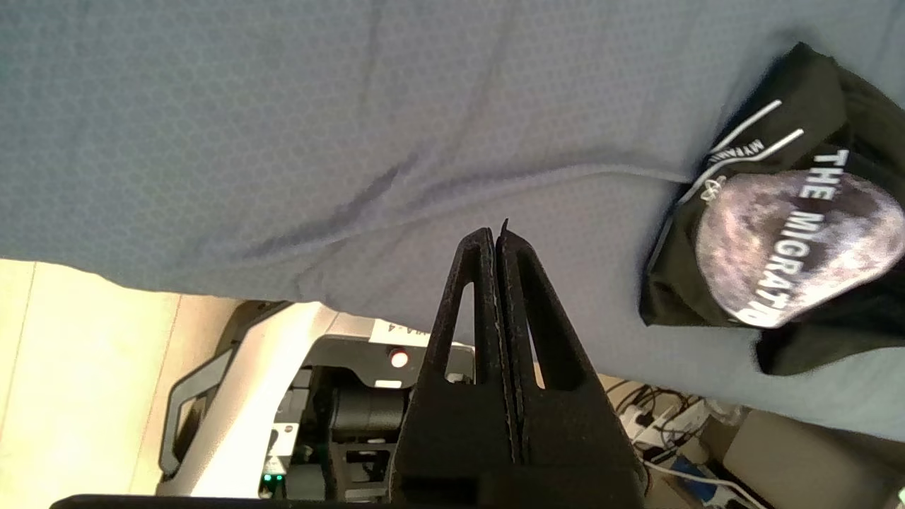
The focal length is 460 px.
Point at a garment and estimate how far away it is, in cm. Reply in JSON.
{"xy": [778, 253], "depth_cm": 32.0}
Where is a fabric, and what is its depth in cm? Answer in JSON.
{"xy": [265, 149], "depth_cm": 23.7}
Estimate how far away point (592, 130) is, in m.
0.30
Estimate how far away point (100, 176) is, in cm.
22.1
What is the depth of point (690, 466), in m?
1.38
